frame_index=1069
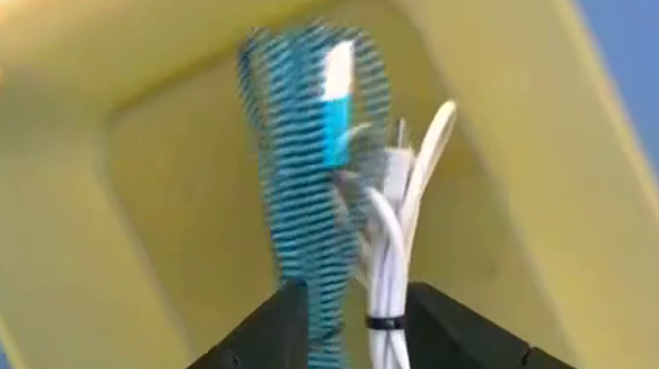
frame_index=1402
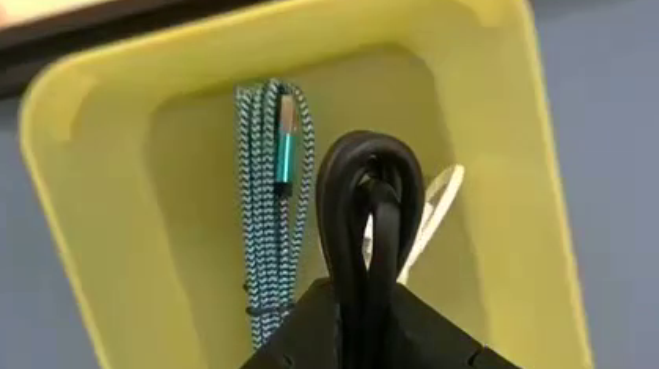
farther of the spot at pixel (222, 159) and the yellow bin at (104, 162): The spot at pixel (222, 159).
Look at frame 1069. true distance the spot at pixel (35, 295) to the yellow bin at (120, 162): 64 mm.
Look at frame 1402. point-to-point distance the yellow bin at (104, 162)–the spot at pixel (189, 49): 52 mm.
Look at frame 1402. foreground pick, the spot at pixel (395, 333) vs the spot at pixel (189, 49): The spot at pixel (395, 333).
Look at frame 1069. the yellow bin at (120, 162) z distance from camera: 167 mm.
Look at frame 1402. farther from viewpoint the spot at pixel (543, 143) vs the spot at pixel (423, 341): The spot at pixel (543, 143).
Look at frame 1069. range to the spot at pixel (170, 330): 164 mm.
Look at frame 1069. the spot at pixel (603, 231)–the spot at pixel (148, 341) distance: 152 mm.
